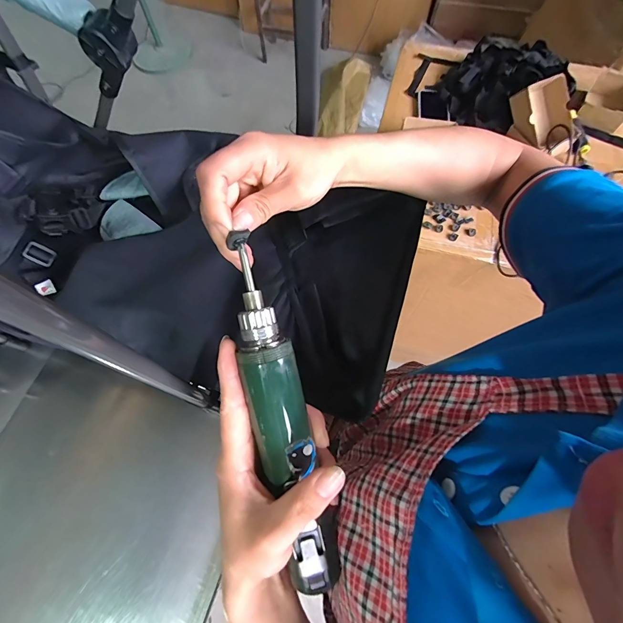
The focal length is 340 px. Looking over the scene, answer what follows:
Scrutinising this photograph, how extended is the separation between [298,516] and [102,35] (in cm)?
56.2

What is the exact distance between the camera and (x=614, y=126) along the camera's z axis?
83.4 cm

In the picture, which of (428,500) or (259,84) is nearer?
(428,500)

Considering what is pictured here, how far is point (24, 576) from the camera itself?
0.610 m

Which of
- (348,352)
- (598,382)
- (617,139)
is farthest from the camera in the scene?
(617,139)

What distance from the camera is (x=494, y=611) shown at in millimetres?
156

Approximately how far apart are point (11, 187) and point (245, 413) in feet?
1.863

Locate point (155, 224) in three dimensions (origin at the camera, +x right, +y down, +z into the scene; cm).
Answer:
(-22.0, -12.2, 48.0)

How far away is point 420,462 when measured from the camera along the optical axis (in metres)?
0.232

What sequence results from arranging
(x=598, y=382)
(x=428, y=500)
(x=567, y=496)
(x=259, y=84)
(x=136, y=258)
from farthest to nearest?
(x=259, y=84), (x=136, y=258), (x=428, y=500), (x=598, y=382), (x=567, y=496)

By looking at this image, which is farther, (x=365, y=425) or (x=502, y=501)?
(x=365, y=425)

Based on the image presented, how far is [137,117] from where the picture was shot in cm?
232.5

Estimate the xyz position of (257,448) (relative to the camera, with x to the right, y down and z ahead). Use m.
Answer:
(-0.038, 0.096, 0.239)

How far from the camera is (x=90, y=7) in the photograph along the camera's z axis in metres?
0.429

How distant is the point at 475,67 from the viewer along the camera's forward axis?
881 mm

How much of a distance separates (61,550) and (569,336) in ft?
2.812

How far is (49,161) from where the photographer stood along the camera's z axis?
53.3cm

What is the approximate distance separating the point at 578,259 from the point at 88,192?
2.055 ft

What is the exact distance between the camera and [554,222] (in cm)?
27.8

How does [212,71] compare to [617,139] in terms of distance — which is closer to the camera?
[617,139]

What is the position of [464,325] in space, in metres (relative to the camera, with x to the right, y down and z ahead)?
(0.446, 0.041, 0.994)

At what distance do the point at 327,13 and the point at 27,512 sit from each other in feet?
8.508

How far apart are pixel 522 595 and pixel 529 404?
0.332 feet
